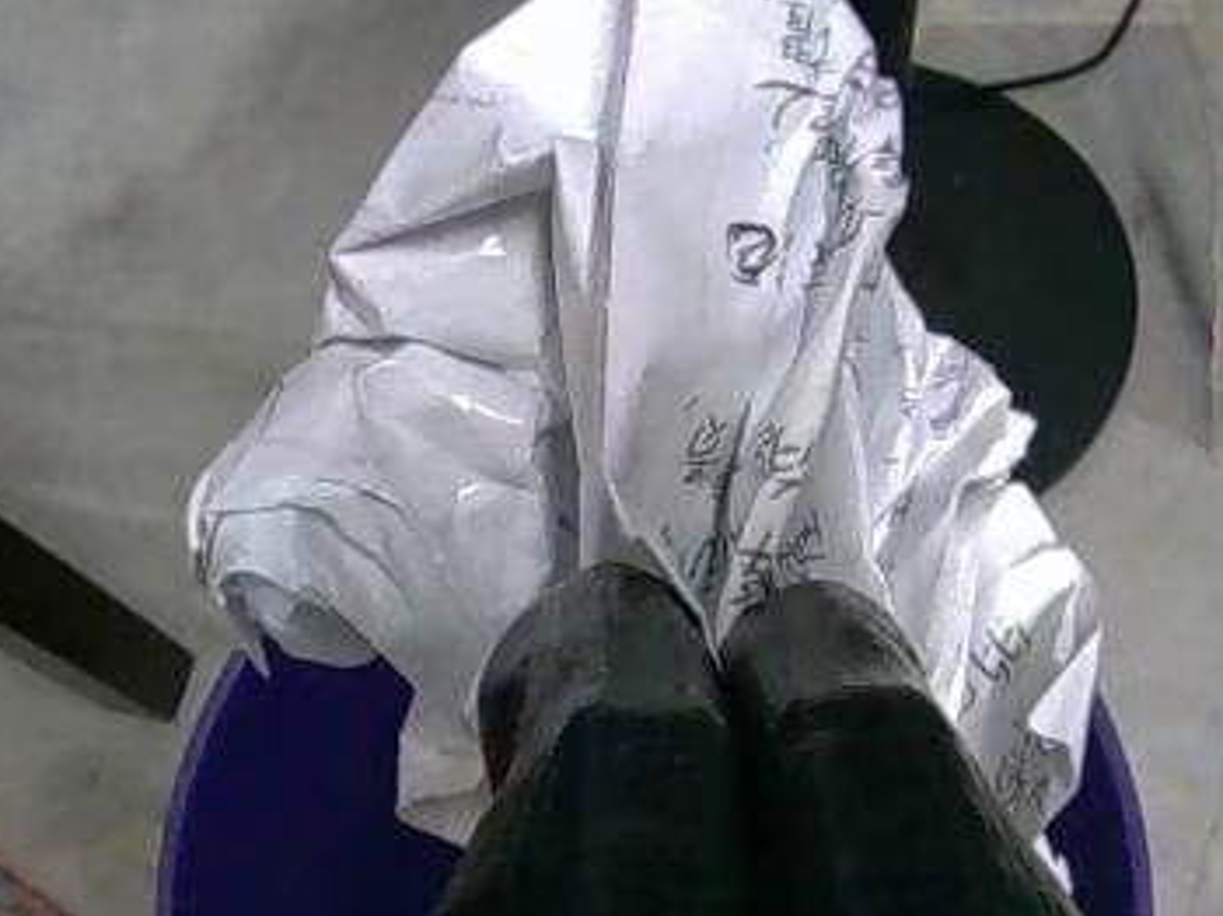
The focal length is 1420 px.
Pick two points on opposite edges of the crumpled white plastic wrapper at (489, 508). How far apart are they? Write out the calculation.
Actual size: about 7.1 cm
Edges: (227, 617), (925, 328)
Size in pixels = sqrt((925 - 227)^2 + (617 - 328)^2) = 755 px
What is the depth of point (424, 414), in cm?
12.1
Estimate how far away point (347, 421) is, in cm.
12.0
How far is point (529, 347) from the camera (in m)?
0.124
